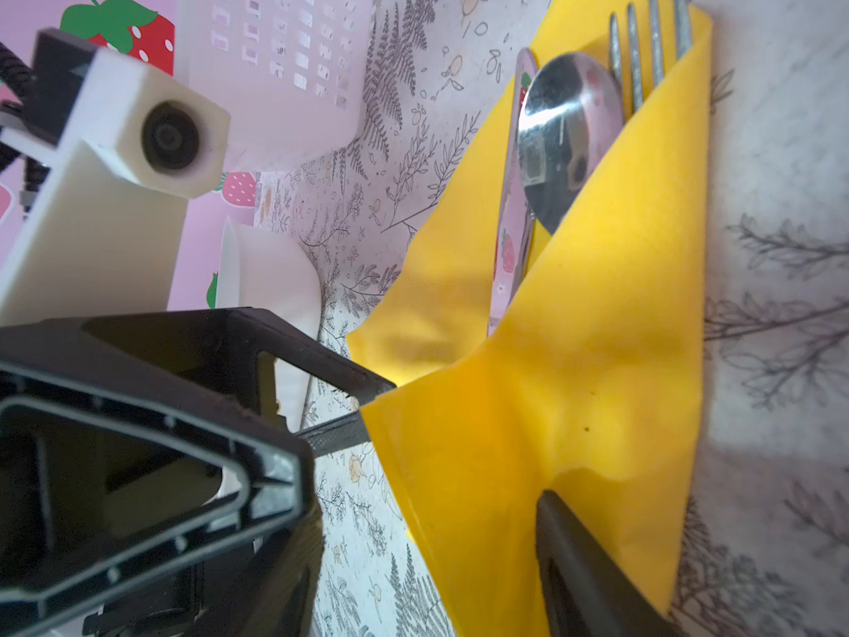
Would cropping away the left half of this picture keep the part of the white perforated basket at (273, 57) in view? no
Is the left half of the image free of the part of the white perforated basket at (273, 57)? no
